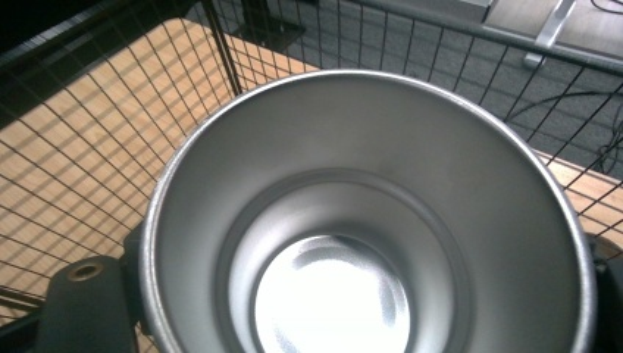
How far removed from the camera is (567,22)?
4.358ft

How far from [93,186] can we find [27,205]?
5.7cm

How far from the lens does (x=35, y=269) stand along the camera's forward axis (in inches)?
10.22

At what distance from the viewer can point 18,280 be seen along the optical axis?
0.26 metres

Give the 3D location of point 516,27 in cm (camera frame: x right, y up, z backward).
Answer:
(88.9, 64.4, -137.0)

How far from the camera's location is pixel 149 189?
29.5 cm

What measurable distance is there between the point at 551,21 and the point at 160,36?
58.75 inches

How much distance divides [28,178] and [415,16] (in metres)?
0.38

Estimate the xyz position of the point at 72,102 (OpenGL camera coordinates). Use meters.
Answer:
(-0.282, 0.087, -0.375)

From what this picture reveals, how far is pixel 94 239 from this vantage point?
271mm

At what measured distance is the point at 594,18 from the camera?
1.33 m

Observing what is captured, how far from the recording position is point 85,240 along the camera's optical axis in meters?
0.27

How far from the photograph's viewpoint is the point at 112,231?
10.77 inches

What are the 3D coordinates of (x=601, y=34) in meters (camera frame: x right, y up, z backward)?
(1.165, 0.567, -1.276)

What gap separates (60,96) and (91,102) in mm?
42

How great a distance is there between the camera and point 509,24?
1.38 m
